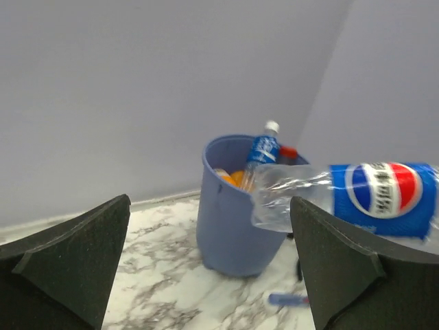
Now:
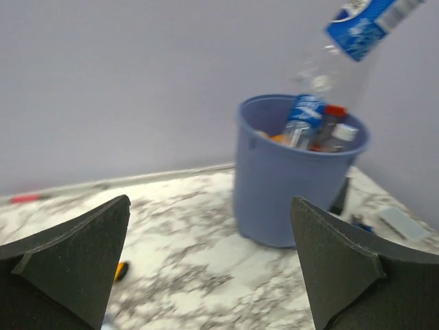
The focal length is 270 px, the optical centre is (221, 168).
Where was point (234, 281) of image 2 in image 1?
[203, 315]
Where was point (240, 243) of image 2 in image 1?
[205, 275]
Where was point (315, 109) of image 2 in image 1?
[270, 151]
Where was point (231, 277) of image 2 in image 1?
[199, 311]
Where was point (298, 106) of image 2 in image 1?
[256, 147]
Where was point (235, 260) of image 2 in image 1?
[202, 293]
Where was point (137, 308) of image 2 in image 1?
out of view
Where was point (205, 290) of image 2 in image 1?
[176, 327]
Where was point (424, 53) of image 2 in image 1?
[353, 98]
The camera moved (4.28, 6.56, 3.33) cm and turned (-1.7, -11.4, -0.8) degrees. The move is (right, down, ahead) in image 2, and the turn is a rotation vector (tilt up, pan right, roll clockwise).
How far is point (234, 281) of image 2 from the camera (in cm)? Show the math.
Same point in image 1: (203, 315)
Lens distortion: small
Without the rotation = (203, 315) rotated by (1.7, 11.4, 0.8) degrees = (255, 306)
Shift in y = 306 - 281 = 25 px
Pixels from centre = 306 - 168 = 138 px
Depth = (focal length * move down - pixels from centre * move ahead) / shift = (270 * 6.56 - 138 * 3.33) / 25 = (1771.2 - 459.54) / 25 = 1311.66 / 25 = 52.5 cm
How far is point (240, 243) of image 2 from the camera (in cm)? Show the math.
Same point in image 1: (205, 275)
Lens distortion: small
Without the rotation = (205, 275) rotated by (1.7, 11.4, 0.8) degrees = (257, 267)
Shift in y = 267 - 243 = 24 px
Pixels from centre = 267 - 168 = 99 px
Depth = (focal length * move down - pixels from centre * move ahead) / shift = (270 * 6.56 - 99 * 3.33) / 24 = (1771.2 - 329.67) / 24 = 1441.53 / 24 = 60.1 cm
